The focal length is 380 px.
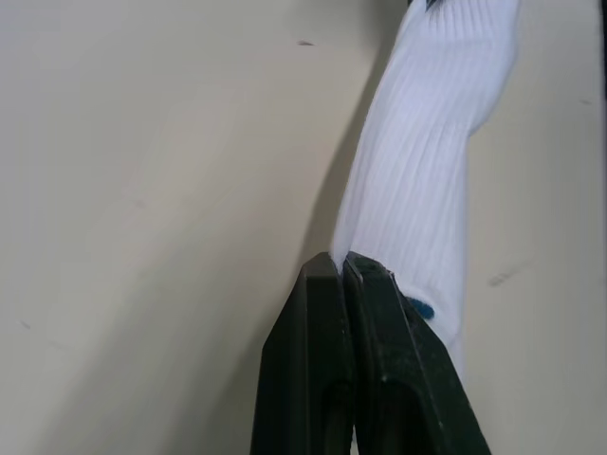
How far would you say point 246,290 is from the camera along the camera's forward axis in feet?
0.43

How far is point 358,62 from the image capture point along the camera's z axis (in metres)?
0.20

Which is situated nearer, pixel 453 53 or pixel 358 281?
pixel 358 281

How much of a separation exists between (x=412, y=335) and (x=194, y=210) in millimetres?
106

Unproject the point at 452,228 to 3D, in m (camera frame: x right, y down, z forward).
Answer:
(0.047, 0.001, 0.121)

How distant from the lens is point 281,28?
207 millimetres

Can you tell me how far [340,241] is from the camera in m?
0.11

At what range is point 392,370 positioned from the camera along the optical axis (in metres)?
0.06

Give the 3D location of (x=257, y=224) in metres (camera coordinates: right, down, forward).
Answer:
(-0.018, -0.001, 0.145)

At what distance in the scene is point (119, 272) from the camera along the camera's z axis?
0.435 feet

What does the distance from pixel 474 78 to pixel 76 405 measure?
0.590ft

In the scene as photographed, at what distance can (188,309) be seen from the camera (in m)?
0.13

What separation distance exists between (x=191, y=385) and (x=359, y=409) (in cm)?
7.2

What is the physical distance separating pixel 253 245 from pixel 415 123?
0.240 feet

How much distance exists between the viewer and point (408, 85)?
0.461 ft

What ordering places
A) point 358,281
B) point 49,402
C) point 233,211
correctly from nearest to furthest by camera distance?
point 358,281 < point 49,402 < point 233,211

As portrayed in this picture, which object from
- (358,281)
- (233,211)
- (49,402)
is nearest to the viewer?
(358,281)

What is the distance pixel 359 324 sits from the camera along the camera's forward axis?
2.60 inches

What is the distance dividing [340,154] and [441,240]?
6.4 cm

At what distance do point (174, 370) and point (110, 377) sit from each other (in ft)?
0.06

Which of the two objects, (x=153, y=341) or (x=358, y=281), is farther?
(x=153, y=341)

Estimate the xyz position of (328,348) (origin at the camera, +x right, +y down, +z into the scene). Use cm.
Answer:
(0.4, 2.0, 6.2)

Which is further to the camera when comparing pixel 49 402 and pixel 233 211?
pixel 233 211
